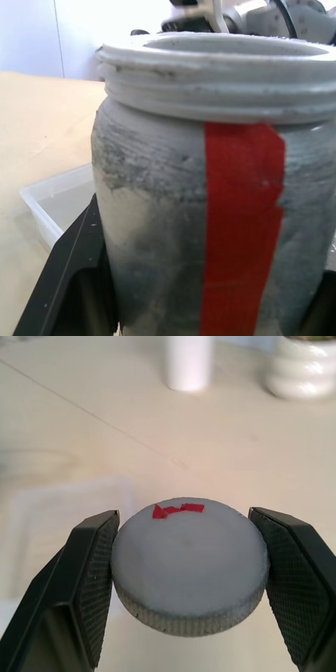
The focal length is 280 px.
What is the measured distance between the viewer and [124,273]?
5.9 cm

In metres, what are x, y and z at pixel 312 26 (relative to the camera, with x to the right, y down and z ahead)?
(0.146, -0.143, 0.274)

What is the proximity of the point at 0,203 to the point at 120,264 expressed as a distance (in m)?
0.226

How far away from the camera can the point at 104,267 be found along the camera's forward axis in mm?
61

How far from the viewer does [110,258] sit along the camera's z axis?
0.202 ft

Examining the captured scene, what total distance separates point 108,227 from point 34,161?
0.281 meters

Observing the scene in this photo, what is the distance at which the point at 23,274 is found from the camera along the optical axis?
0.592 feet

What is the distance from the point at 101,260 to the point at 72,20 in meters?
0.947

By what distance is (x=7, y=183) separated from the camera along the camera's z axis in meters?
0.266

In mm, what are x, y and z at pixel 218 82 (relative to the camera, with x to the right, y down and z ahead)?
(9, -16, 50)

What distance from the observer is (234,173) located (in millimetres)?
54

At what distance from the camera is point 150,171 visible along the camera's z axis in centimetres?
5.7

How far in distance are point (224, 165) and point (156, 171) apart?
0.045ft

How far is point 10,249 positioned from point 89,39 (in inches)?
34.54

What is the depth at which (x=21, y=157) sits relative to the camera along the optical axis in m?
0.310

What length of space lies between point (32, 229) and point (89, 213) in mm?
169

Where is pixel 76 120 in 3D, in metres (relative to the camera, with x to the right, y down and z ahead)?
(-0.136, -0.070, 0.408)

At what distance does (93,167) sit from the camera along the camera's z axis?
0.203 ft
